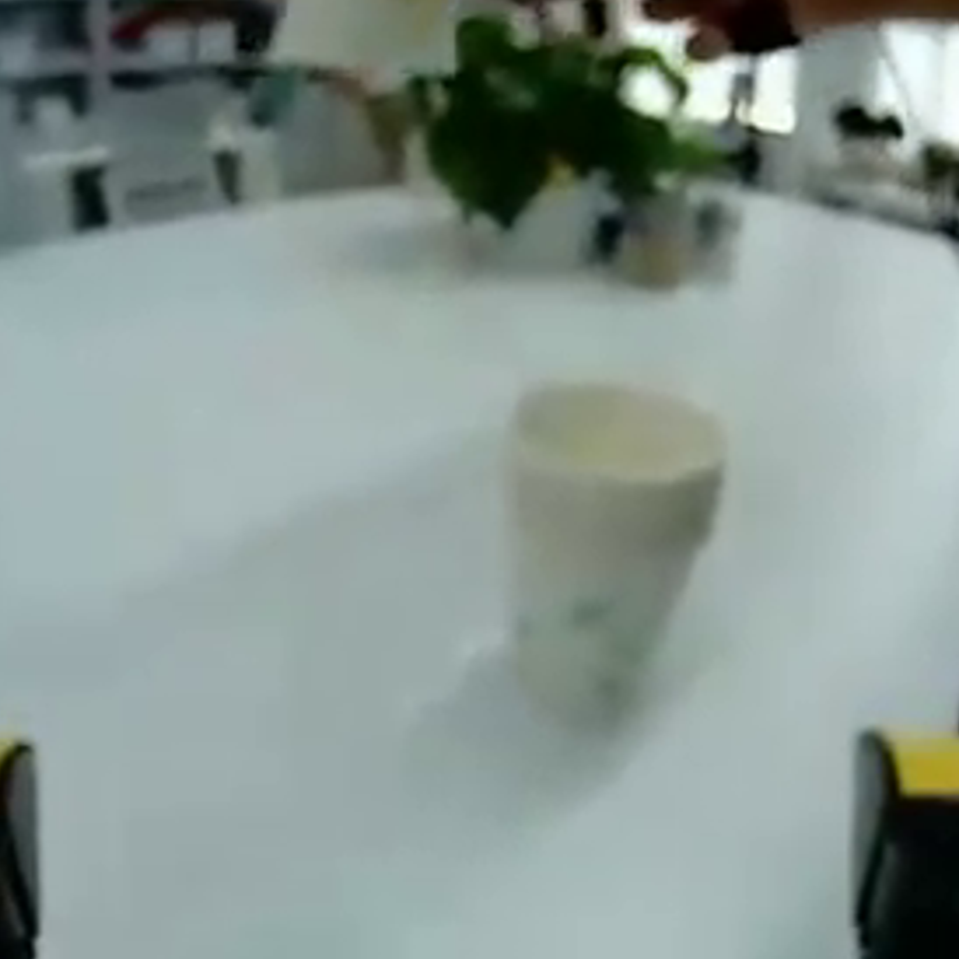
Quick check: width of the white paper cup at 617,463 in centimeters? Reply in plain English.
About 5.8 cm, judging by the image.
